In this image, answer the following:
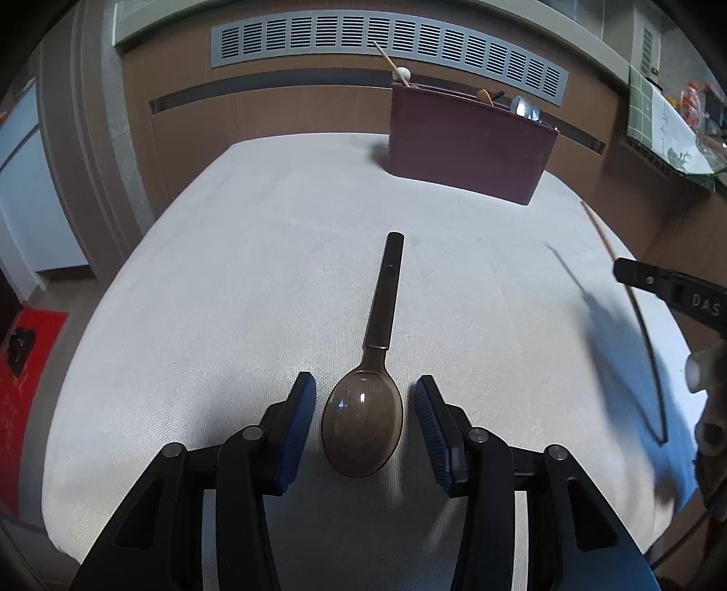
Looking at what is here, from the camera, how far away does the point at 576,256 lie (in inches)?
8.67

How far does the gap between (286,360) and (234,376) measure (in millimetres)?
27

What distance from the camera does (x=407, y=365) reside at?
0.14 m

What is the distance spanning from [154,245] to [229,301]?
0.12 meters

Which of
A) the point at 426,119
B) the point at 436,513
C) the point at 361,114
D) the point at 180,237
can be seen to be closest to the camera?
the point at 436,513

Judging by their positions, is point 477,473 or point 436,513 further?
point 436,513

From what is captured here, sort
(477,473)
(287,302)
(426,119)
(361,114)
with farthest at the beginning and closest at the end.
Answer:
(361,114) > (426,119) > (287,302) > (477,473)

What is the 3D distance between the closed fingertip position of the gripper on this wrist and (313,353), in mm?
28

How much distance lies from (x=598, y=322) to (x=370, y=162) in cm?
29.3

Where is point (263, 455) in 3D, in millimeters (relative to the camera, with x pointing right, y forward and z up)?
(-29, 70, -43)

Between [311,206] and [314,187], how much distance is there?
0.130 ft

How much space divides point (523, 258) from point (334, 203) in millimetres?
169

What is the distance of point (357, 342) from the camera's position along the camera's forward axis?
0.14 m

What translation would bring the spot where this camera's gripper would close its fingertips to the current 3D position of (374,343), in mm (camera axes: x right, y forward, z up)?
(5, 8, 16)

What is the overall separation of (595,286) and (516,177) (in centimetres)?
14.5

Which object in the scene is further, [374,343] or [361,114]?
[361,114]

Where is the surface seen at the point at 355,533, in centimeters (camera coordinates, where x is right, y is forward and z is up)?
(-0.3, 8.2, -8.7)

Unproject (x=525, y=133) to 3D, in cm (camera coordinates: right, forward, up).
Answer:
(16.6, 21.1, 17.8)

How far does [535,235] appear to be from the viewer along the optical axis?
0.23m

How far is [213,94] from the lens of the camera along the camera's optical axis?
0.31 metres

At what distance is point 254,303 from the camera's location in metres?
0.15

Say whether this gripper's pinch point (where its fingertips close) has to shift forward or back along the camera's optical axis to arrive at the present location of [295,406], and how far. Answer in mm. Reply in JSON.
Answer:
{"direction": "back", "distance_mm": 38}

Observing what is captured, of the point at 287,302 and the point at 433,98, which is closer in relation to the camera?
the point at 287,302

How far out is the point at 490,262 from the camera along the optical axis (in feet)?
0.64

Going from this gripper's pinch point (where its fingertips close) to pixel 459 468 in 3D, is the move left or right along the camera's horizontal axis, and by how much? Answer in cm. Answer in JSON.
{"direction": "right", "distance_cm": 2.7}

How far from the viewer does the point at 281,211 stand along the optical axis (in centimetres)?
22.0

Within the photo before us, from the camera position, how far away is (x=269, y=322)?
0.15 metres
